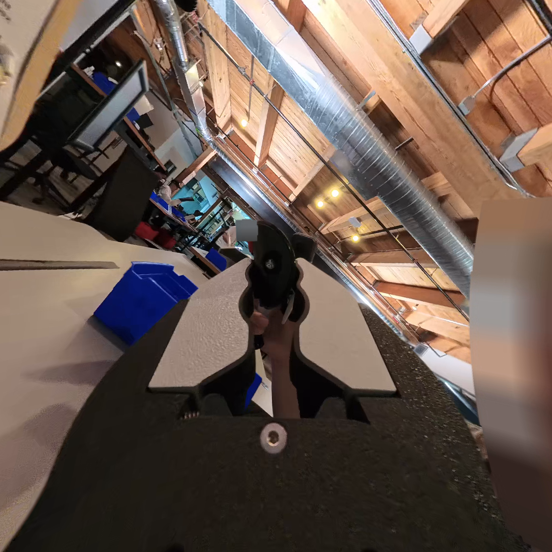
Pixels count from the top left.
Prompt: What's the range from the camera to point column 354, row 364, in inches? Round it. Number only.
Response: 3

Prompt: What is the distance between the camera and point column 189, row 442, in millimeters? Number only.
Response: 48

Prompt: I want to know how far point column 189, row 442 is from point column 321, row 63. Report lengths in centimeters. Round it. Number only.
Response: 294

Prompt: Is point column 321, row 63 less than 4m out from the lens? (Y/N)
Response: Y

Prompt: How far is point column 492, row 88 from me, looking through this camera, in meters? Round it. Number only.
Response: 1.96

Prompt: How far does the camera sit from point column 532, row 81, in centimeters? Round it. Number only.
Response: 177

